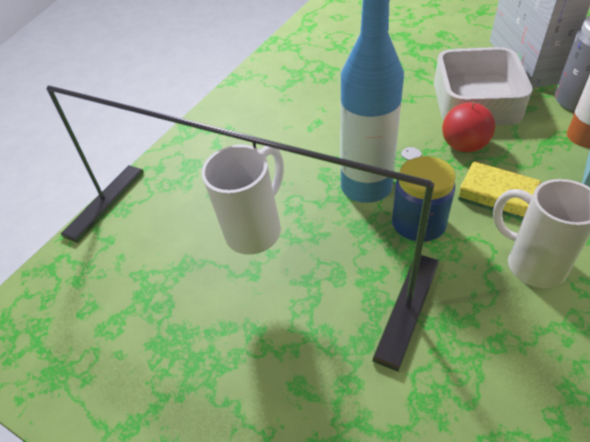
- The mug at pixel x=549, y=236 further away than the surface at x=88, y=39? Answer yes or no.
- no
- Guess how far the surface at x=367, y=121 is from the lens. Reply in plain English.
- The camera sees the surface at x=367, y=121 at a depth of 62.4 cm.
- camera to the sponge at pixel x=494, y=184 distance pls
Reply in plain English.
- The sponge at pixel x=494, y=184 lies at roughly 70.1 cm from the camera.
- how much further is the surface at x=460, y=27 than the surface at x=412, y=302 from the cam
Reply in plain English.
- The depth of the surface at x=460, y=27 exceeds that of the surface at x=412, y=302 by 44.3 cm.
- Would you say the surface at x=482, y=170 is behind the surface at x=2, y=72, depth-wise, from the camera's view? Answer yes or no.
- no
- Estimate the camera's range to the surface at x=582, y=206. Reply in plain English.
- Seen from the camera, the surface at x=582, y=206 lies at a depth of 58.1 cm.
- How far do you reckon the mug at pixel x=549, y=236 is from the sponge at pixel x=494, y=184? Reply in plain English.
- In the real scene, the mug at pixel x=549, y=236 and the sponge at pixel x=494, y=184 are separated by 15.9 cm, point to point.
